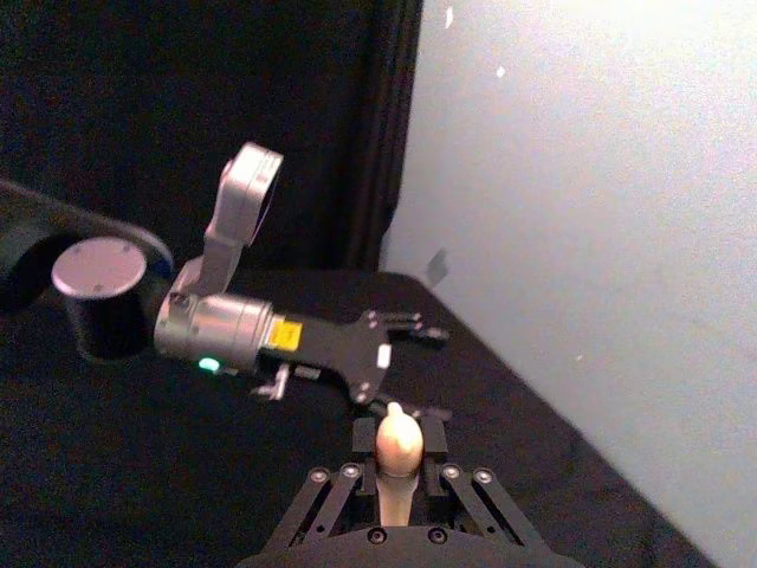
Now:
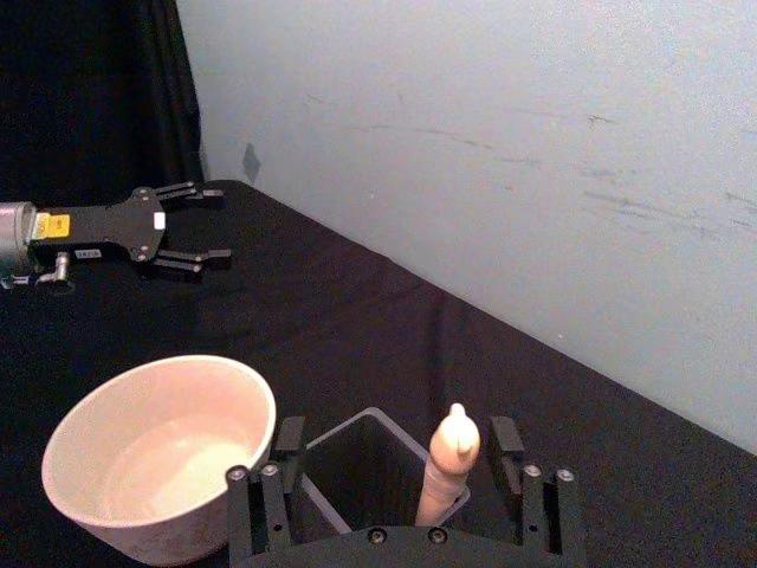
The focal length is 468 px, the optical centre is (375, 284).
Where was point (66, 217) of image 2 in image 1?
[298, 327]
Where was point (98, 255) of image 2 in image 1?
[316, 376]
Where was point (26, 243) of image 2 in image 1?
[257, 349]
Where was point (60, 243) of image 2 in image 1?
[287, 357]
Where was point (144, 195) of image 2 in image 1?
[373, 320]
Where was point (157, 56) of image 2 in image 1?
[378, 147]
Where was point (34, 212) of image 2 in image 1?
[271, 315]
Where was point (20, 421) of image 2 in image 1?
[185, 521]
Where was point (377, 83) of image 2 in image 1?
[631, 247]
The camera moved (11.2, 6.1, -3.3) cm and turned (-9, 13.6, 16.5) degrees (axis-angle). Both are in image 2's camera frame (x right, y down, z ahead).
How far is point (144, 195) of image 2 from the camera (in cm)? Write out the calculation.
Match in image 1: (373, 320)
Lens distortion: small
Without the rotation = (373, 320) rotated by (9, -13.6, -16.5) degrees = (261, 262)
Parallax in x = 261 - 144 = 117 px
Pixels from centre = 261 - 375 = -114 px
Depth = (focal length × move right - pixels from centre × move ahead) / parallax = (468 × 11.2 - (-114) × (-3.3)) / 117 = (5241.6 - 376.2) / 117 = 4865.4 / 117 = 41.6 cm
